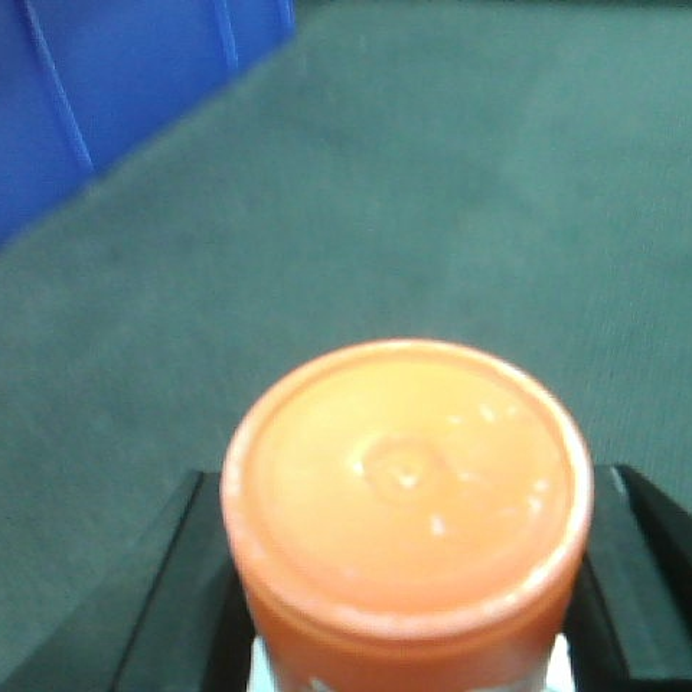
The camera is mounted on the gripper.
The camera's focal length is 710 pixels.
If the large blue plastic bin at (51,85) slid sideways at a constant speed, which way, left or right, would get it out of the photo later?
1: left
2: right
2
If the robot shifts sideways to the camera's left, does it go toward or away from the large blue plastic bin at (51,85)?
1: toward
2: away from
1
